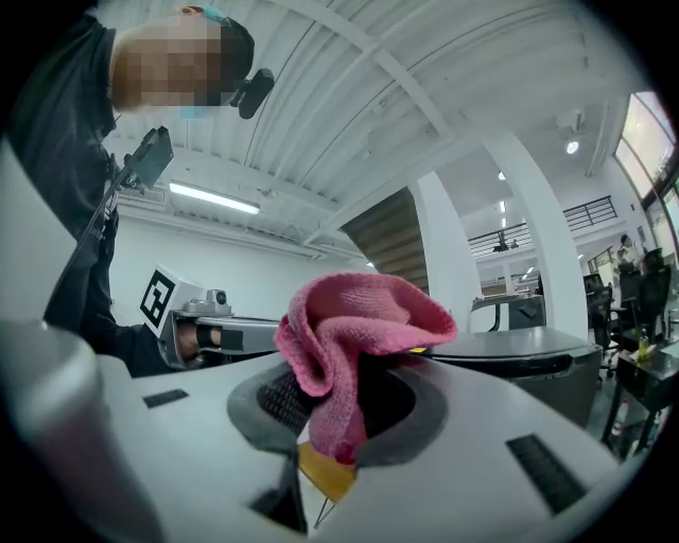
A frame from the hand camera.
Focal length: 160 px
how far away is the point at x=254, y=205 from the camera in this shot
Tell me briefly.
About 6.2 feet from the camera.
What's the z-distance of the point at x=293, y=274 from the camera? Answer in a sentence.
I'd estimate 11.5 feet.
By how much does the camera's distance to the point at x=300, y=249 exceed its distance to the point at x=464, y=141? Tell me briefly.
Around 7.6 feet, I think.
Find the distance between the point at x=248, y=146 and the camera. Tell me briefly.
4.5 feet.
Taking depth into account, what's the distance between the point at x=464, y=141 and the point at x=239, y=155? Tell me briefly.
Somewhere around 7.7 feet.
From where this photo was taken, how far away is the point at x=239, y=155? Tell me briefly.
Roughly 4.8 feet from the viewpoint.
I'd like the distance from the camera to the point at x=422, y=204. Answer in a sentence.
I'd say 4.8 feet.
The point at x=293, y=274 and the point at x=254, y=205: distance? Tell me briefly.
Roughly 6.2 feet in a straight line.
